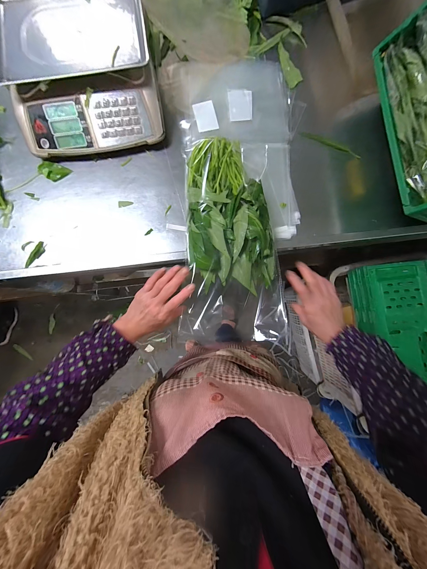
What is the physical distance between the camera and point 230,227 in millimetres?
444

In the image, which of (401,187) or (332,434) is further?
(401,187)

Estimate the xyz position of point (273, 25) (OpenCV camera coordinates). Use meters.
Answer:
(0.170, -0.728, 0.584)

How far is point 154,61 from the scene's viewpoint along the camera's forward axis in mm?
570

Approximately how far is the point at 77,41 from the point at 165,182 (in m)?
0.335

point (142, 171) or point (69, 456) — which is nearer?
point (69, 456)

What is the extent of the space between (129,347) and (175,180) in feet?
1.403

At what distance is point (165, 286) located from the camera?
1.220ft

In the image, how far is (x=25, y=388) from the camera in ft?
0.956

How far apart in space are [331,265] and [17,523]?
3.203 feet

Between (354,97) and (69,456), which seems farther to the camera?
(354,97)

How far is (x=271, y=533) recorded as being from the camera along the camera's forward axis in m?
0.152

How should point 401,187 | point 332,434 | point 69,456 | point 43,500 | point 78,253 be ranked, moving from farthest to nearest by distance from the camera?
point 78,253 > point 401,187 > point 332,434 > point 69,456 > point 43,500

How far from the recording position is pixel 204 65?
22.48 inches

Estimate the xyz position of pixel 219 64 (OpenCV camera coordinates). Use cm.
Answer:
(1.8, -60.2, 56.9)

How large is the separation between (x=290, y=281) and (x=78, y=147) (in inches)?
23.60

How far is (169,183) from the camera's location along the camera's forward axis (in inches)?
21.52

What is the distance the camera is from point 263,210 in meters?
0.462

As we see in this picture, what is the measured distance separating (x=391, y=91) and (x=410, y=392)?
0.585m

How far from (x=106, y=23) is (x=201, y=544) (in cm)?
85.1

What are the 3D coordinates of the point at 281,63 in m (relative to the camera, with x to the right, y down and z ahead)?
(0.186, -0.606, 0.571)

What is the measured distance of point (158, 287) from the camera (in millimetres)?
378

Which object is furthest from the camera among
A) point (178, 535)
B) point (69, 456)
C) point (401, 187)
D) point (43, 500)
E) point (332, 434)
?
point (401, 187)
